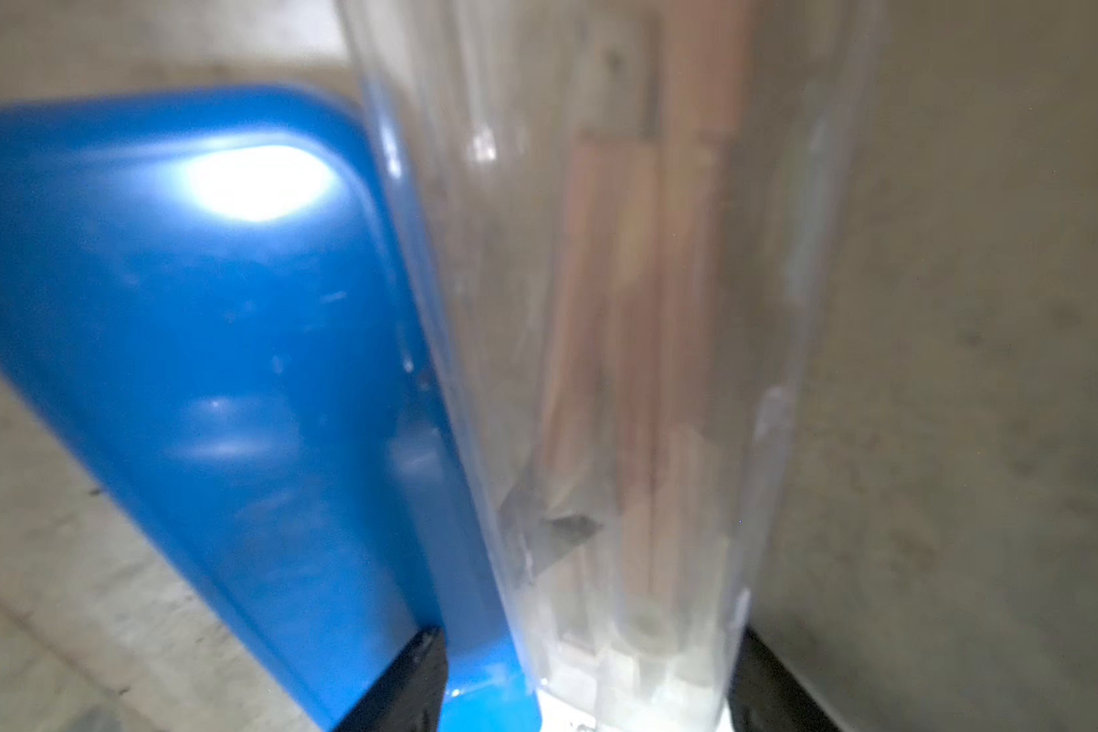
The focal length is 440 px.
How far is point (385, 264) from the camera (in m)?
0.07
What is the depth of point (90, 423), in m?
0.07
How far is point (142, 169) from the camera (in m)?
0.05
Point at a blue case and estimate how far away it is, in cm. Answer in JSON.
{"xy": [199, 318], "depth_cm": 6.3}
